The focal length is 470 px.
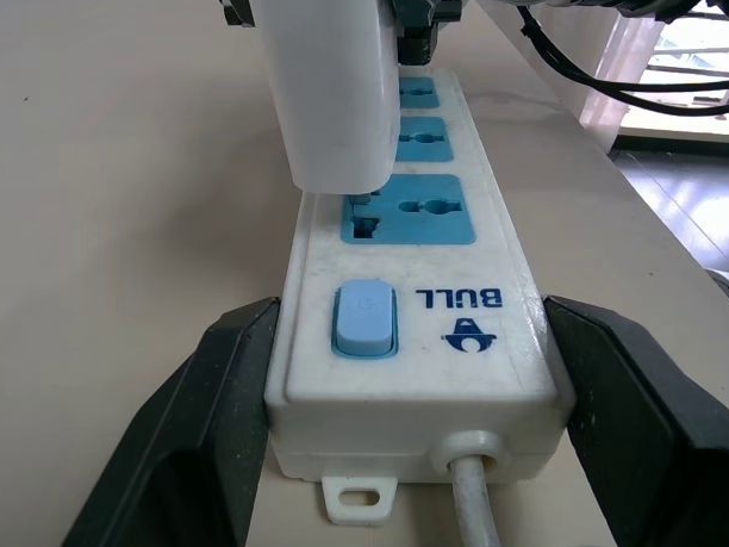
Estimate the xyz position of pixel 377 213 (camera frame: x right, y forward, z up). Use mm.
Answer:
(3, 121, 15)

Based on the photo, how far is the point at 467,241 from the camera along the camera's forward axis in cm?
11.2

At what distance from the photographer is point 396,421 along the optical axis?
84 millimetres

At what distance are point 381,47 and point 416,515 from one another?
0.090 metres

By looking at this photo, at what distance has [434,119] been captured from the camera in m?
0.164

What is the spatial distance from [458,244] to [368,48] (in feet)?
0.166

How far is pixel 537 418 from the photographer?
0.082 m

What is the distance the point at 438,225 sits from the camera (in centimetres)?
11.7

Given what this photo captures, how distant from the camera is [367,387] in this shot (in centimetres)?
8.2

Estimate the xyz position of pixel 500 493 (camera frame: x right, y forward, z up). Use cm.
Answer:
(2.9, 9.9, -4.7)

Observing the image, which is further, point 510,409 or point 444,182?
point 444,182

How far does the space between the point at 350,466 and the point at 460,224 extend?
0.062 meters

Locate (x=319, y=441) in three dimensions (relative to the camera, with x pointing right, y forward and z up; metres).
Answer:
(-0.008, 0.089, -0.032)

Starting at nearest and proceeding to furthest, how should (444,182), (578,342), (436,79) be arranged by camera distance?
(578,342), (444,182), (436,79)

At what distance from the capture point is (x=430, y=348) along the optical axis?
0.088 meters

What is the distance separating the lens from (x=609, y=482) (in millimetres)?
72

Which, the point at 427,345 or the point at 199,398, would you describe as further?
the point at 427,345

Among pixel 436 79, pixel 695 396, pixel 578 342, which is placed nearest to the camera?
pixel 695 396

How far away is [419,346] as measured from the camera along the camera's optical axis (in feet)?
0.291

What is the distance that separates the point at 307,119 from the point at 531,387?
6.1 centimetres

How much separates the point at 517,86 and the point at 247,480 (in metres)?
0.273

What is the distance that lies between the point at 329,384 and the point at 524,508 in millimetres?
53

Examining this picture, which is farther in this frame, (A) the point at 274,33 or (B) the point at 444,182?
(B) the point at 444,182
